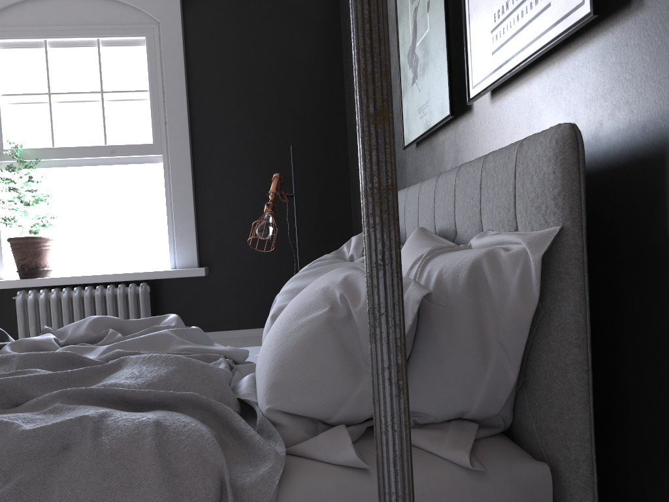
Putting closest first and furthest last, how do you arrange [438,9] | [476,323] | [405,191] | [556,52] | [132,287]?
[476,323]
[556,52]
[438,9]
[405,191]
[132,287]

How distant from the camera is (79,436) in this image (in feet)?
4.18

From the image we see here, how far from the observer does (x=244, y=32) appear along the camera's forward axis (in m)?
5.13

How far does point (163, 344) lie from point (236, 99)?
3506 mm

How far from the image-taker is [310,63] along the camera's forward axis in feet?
17.1

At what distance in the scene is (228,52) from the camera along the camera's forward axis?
202 inches

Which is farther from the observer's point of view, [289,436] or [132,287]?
[132,287]

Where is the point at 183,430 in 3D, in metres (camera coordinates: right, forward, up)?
(-0.34, 1.30, -0.38)

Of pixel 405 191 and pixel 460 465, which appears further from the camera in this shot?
pixel 405 191

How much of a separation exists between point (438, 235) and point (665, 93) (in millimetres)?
850

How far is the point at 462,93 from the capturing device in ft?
7.25

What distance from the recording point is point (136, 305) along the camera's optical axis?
4.83 m

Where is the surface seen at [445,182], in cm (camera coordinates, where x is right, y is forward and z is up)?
(38, 198, 27)

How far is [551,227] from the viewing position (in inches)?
49.4

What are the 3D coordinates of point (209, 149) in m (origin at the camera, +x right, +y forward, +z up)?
(-1.11, 5.13, 1.00)

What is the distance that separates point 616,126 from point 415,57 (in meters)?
1.55

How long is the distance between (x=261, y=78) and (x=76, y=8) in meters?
1.63

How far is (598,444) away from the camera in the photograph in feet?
4.63

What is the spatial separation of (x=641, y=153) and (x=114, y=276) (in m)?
4.37

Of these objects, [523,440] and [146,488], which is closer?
[146,488]

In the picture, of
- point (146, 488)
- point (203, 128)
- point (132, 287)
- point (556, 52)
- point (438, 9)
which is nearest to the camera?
point (146, 488)

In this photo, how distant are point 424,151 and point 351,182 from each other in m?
2.47

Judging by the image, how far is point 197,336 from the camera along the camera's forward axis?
7.54 feet
